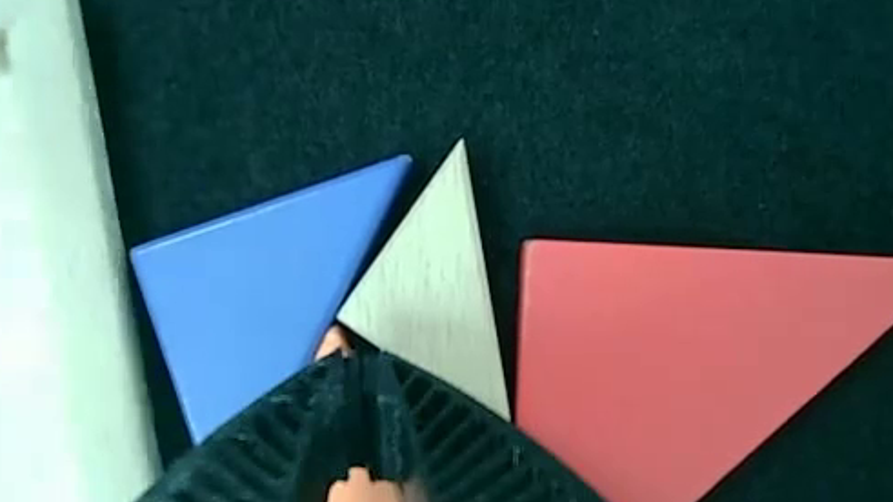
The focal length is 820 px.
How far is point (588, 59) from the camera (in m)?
0.139
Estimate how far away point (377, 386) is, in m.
0.119
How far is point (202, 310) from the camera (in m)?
0.132
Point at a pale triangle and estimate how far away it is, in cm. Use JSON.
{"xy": [435, 297], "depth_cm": 13.2}
